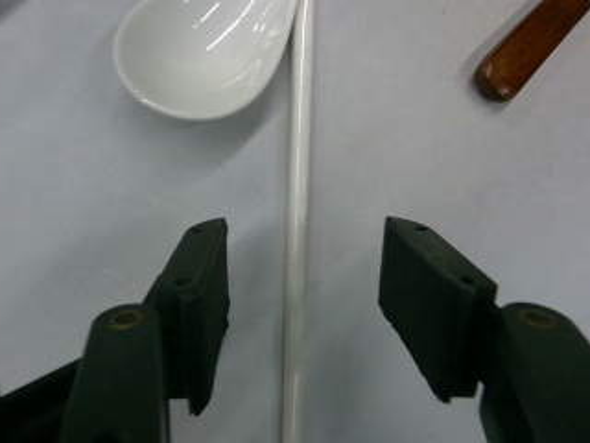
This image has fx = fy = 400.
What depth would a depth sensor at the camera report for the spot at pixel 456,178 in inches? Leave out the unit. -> 5.4
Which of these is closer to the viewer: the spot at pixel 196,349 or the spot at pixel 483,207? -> spot at pixel 196,349
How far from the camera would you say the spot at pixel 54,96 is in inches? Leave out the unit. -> 4.7
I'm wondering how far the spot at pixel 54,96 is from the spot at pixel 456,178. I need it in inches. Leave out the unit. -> 5.2
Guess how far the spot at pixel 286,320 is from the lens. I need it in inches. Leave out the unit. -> 5.0
